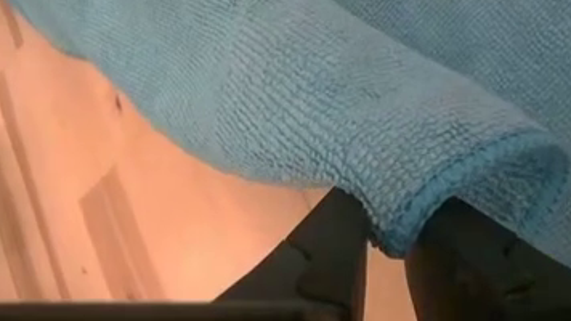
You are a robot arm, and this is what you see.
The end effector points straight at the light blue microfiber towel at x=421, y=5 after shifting 17 mm right and 26 mm up.
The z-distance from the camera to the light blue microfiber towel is 165 mm.
